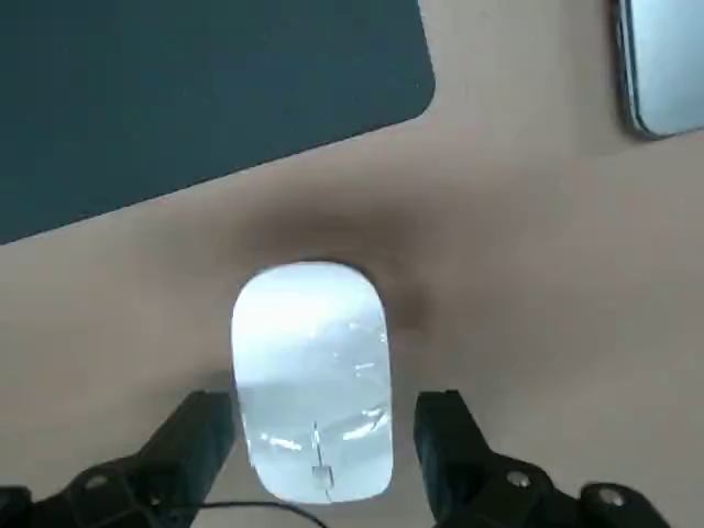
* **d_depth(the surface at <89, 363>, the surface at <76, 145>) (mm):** 28
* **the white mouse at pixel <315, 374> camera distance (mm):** 154
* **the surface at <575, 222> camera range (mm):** 159
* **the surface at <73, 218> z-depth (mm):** 164
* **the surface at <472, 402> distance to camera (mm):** 184
